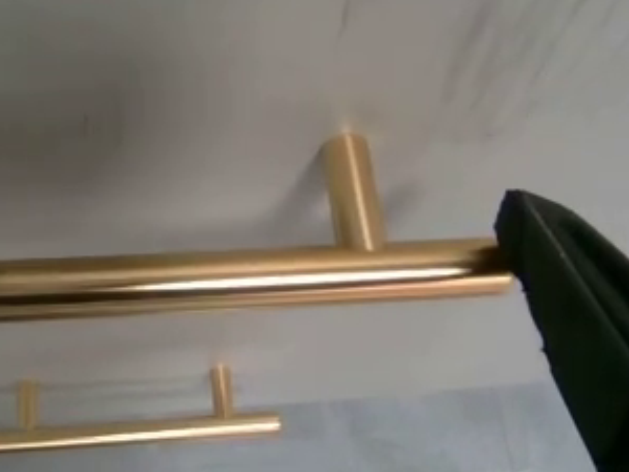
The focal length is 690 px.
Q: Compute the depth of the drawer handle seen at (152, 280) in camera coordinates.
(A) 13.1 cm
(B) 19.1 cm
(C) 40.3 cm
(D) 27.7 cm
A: (A)
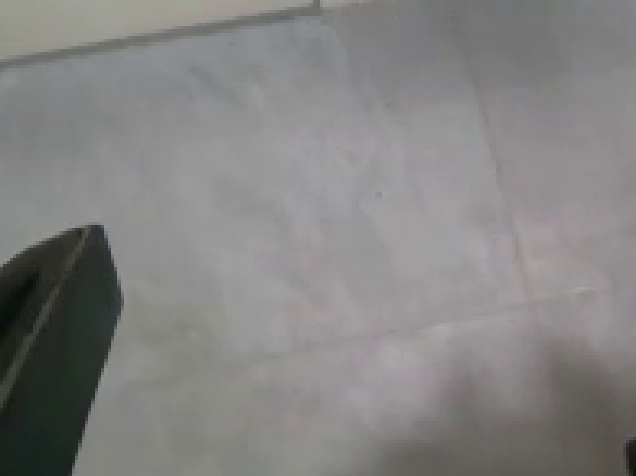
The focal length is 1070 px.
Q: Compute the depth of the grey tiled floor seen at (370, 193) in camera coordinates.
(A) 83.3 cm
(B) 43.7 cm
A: (A)
